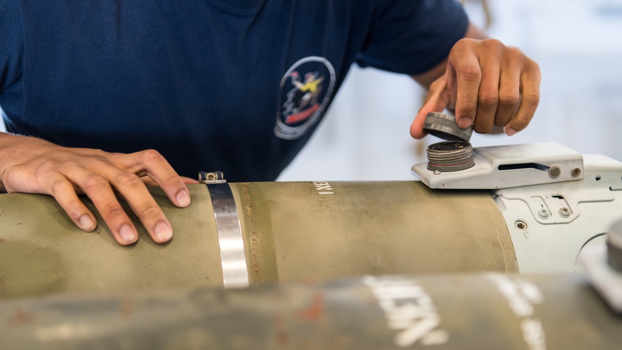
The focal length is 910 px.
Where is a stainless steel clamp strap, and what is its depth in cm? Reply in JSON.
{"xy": [229, 236], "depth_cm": 72.1}
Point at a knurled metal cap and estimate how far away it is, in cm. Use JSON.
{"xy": [446, 127], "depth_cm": 80.6}
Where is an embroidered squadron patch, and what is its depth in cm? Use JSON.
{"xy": [303, 96], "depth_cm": 97.8}
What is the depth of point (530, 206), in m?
0.784
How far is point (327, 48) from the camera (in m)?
0.968
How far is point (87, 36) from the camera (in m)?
0.848
